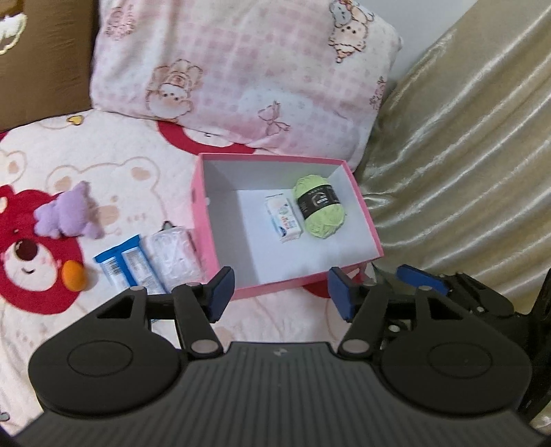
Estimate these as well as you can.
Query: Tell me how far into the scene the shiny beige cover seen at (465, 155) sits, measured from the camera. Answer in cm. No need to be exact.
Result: Around 57 cm.
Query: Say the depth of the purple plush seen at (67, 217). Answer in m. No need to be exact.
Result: The camera is 0.29 m from the purple plush seen at (67, 217).
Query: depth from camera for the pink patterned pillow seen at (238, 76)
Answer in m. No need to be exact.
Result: It's 0.43 m away.
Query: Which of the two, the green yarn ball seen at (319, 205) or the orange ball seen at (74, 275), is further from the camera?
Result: Probably the green yarn ball.
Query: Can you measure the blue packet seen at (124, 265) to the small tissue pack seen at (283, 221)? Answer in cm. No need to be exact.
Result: Somewhere around 28 cm.
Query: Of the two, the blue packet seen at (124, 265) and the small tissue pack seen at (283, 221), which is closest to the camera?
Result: Going with the blue packet.
